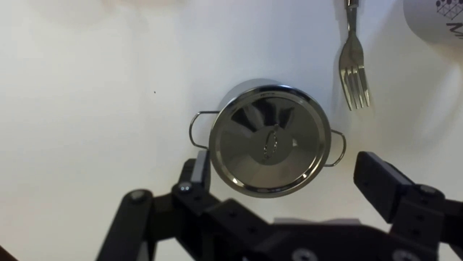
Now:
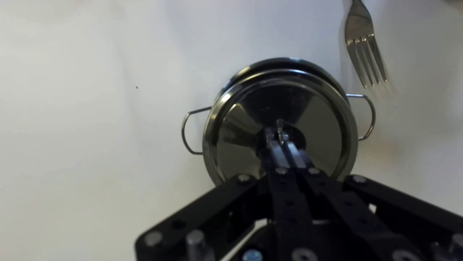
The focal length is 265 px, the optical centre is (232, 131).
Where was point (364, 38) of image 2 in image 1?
[355, 70]
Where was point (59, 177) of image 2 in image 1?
[74, 158]
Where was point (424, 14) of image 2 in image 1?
[407, 53]
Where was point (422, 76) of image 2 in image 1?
[399, 104]
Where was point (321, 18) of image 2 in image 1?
[321, 46]
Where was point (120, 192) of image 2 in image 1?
[128, 176]
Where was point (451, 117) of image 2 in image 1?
[418, 140]
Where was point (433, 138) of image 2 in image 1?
[400, 156]
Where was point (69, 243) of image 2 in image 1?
[78, 214]
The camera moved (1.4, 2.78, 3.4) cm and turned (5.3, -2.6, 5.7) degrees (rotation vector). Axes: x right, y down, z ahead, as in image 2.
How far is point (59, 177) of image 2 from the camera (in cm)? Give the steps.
Match in image 1: (74, 158)
Lens distortion: small
Without the rotation = (74, 158) rotated by (-5.3, 2.6, -5.7) degrees = (92, 197)
Parallax in x = 92 - 59 = 33 px
Pixels from centre = 92 - 232 = -140 px
Depth = (focal length * move right - pixels from centre * move ahead) / parallax = (265 * 1.4 - (-140) * 3.4) / 33 = (371 - (-476)) / 33 = 847 / 33 = 25.7 cm
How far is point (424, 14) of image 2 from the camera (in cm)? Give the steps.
Match in image 1: (407, 53)
Lens distortion: small
Without the rotation = (407, 53) rotated by (-5.3, 2.6, -5.7) degrees = (412, 60)
Parallax in y = 60 - 14 = 46 px
Pixels from centre = 60 - 131 = -71 px
Depth = (focal length * move down - pixels from centre * move ahead) / parallax = (265 * 2.78 - (-71) * 3.4) / 46 = (736.7 - (-241.4)) / 46 = 978.1 / 46 = 21.3 cm
